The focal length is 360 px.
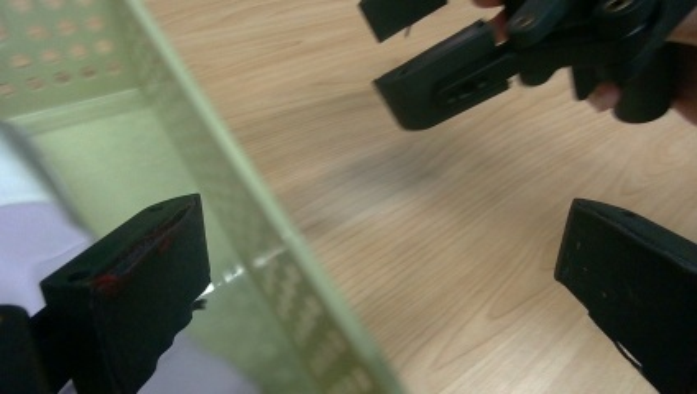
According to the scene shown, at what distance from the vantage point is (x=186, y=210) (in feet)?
0.248

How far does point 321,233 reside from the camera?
8.97 inches

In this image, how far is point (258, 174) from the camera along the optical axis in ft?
0.804

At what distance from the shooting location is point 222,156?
6.04 inches

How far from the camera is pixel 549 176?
0.297 meters

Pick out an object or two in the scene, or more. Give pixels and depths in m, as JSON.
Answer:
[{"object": "basket wall", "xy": [249, 222], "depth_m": 0.161}, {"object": "glove", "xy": [33, 238], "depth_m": 0.183}]

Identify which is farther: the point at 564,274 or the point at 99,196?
the point at 99,196

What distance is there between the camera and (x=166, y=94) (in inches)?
7.87

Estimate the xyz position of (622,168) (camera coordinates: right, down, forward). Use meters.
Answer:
(0.248, -0.026, 0.320)

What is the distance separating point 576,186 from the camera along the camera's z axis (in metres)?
0.296

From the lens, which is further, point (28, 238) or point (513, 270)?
point (513, 270)

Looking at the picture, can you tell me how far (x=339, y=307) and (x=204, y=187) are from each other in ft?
0.426

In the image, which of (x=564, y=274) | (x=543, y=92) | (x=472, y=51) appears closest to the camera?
(x=564, y=274)

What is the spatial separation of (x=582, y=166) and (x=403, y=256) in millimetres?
201

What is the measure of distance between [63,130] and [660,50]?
1.082 feet

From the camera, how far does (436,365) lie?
0.195 m

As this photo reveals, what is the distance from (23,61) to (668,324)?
31.2 cm

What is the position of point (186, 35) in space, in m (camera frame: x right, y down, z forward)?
(-0.144, -0.144, 0.314)
